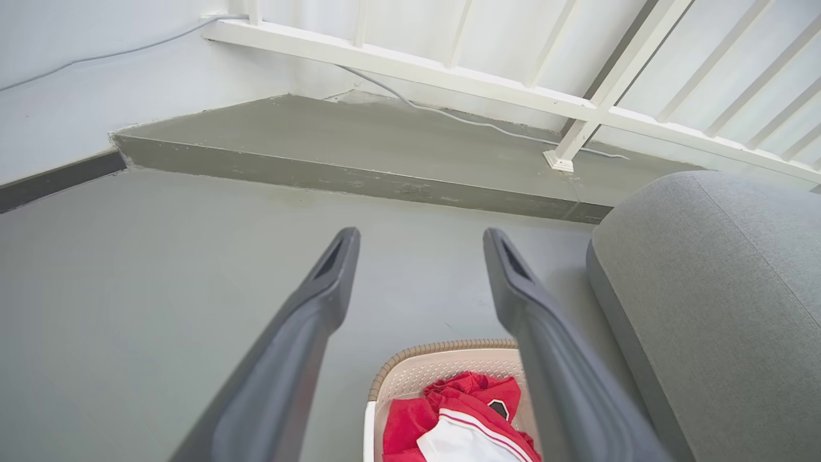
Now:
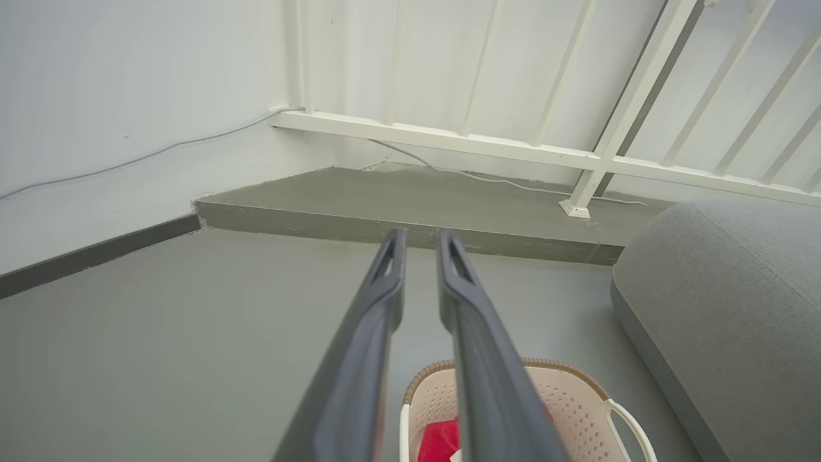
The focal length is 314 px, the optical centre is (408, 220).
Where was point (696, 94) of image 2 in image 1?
[706, 43]
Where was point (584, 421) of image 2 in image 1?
hidden
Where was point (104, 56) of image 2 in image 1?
out of view
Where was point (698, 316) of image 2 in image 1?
[679, 298]
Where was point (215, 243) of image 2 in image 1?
[145, 188]
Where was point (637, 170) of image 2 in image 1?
[631, 124]
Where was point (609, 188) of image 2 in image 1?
[593, 138]
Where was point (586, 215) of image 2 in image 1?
[570, 169]
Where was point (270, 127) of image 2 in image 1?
[205, 40]
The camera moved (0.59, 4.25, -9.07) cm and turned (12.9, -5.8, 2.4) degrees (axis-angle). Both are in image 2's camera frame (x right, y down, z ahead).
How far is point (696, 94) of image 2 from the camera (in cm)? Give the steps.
Same point in image 1: (706, 43)
Lens distortion: too large to triangulate
Estimated depth ~ 85.1 cm
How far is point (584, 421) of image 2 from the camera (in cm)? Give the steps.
Same point in image 1: hidden, so can't triangulate
Estimated depth ~ 42.9 cm
